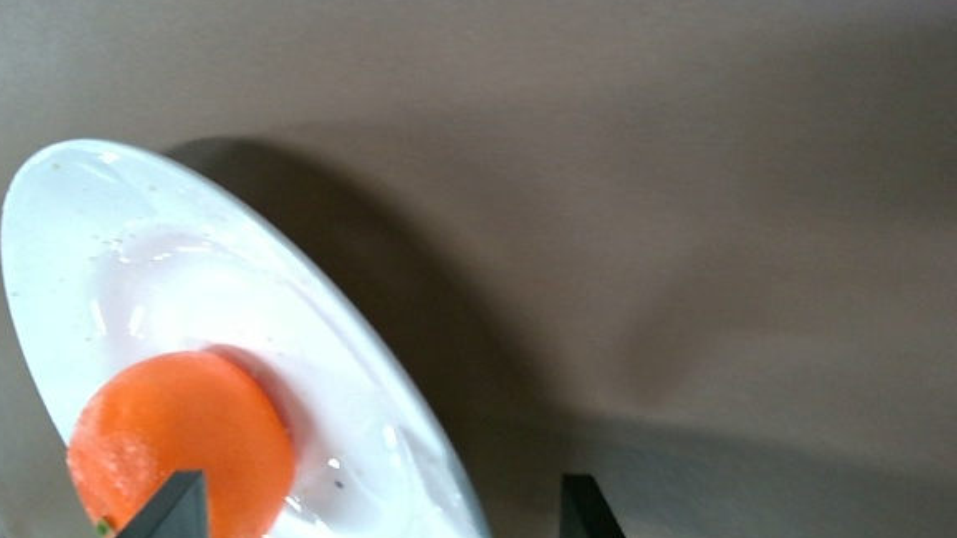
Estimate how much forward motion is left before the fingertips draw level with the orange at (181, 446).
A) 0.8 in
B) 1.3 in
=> B
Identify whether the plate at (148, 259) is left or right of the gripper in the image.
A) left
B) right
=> A
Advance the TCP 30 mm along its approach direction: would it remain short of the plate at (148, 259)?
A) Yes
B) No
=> A
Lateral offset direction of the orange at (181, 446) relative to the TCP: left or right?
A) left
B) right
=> A
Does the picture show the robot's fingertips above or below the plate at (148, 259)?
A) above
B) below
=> B
